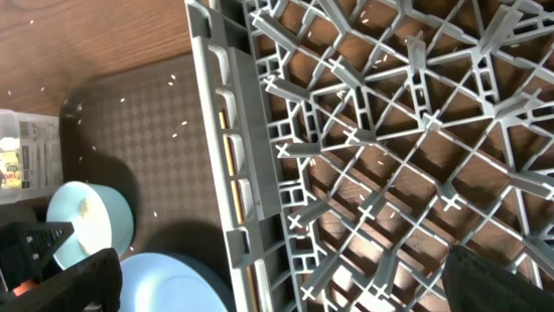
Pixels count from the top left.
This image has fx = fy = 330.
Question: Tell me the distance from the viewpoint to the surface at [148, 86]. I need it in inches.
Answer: Somewhere near 16.3 inches.

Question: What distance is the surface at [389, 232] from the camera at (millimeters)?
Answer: I'd estimate 298 millimeters.

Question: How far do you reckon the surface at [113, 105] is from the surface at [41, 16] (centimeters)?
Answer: Just about 21.3 centimeters.

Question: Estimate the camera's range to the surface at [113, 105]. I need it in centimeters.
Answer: The depth is 44.2 centimeters.

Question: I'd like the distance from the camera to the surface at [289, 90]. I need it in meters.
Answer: Maybe 0.276 meters.

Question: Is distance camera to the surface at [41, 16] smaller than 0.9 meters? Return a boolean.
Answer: true

